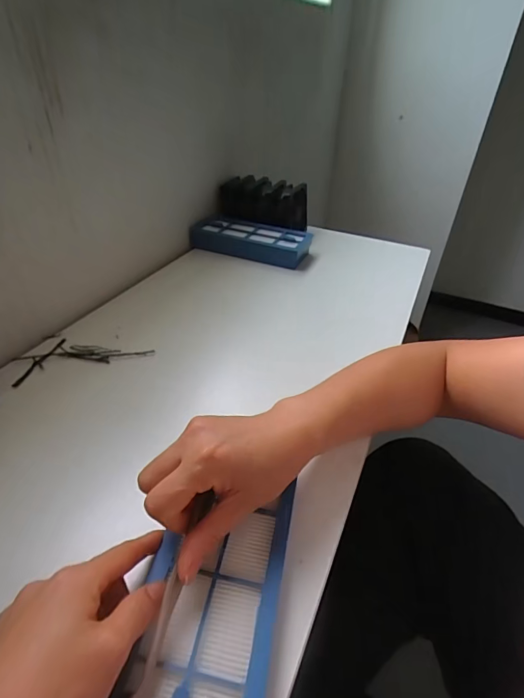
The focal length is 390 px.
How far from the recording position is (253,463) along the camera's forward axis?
0.258 m

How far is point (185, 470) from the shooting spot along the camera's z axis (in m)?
0.248

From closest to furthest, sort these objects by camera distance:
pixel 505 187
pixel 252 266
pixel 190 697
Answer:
pixel 190 697, pixel 252 266, pixel 505 187

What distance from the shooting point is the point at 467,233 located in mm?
1833

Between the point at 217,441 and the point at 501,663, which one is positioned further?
the point at 501,663

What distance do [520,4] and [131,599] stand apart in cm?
168.5

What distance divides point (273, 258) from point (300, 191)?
0.166m

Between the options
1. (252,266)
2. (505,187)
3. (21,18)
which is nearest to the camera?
(21,18)

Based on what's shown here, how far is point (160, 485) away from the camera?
24.7cm

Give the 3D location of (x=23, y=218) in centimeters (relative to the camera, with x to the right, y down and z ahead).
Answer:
(-25.7, -14.0, 42.4)

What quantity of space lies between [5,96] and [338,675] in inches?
26.54

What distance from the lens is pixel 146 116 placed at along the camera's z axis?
671 millimetres

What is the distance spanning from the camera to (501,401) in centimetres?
35.2

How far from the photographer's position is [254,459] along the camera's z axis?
26.0 centimetres

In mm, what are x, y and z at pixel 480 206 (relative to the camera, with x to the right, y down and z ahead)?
(948, -620, 1708)

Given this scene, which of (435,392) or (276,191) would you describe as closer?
(435,392)

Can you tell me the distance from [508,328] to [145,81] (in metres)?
2.060

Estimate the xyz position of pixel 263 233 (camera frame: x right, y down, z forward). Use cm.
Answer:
(0.2, -20.8, 70.8)

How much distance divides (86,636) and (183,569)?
0.061 meters

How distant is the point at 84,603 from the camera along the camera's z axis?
0.685ft

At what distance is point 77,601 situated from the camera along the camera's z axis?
20.8cm

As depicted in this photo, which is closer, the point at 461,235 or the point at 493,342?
the point at 493,342

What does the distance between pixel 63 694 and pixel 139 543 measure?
0.095m
